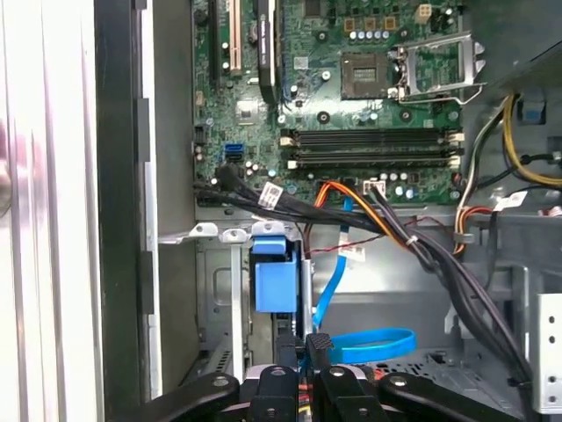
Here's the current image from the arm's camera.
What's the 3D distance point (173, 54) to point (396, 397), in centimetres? approximately 26.6 cm
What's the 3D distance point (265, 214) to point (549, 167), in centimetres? approximately 27.3 cm
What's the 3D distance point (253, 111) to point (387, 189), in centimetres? approximately 14.2 cm
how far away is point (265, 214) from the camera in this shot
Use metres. approximately 0.262 m
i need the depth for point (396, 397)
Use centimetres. approximately 10.4 cm
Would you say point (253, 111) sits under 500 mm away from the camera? yes
